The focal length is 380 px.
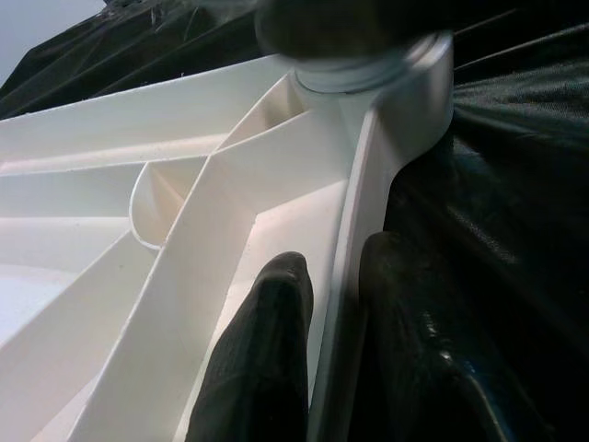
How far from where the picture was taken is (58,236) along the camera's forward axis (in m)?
0.217

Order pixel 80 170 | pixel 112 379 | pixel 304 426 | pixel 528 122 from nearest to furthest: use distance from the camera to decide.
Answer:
1. pixel 304 426
2. pixel 112 379
3. pixel 528 122
4. pixel 80 170

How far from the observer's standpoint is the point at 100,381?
3.98 inches

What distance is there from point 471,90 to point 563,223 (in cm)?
7.4

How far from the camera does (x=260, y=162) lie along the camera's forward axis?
0.155 meters

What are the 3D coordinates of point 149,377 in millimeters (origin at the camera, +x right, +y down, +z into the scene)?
(-44, 46, 108)

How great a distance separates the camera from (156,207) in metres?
0.160

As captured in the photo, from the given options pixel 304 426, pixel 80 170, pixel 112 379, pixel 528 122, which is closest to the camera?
pixel 304 426

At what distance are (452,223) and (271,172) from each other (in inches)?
2.92

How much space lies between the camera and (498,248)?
0.115m

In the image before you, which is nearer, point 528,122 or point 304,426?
point 304,426

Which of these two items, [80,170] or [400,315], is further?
[80,170]

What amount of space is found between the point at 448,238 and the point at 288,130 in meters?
0.071

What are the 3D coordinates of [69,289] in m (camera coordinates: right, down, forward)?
(-0.088, 0.027, 0.141)

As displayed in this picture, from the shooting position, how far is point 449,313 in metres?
0.063

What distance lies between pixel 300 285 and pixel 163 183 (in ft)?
0.367

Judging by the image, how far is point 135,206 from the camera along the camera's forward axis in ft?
0.500

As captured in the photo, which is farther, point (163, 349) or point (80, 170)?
point (80, 170)

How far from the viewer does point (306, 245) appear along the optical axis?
142mm

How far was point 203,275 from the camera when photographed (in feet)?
0.451

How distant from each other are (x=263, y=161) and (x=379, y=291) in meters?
0.095

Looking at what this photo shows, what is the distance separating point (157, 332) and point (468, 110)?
0.144m

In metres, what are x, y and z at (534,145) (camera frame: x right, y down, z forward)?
(0.085, -0.027, 0.133)
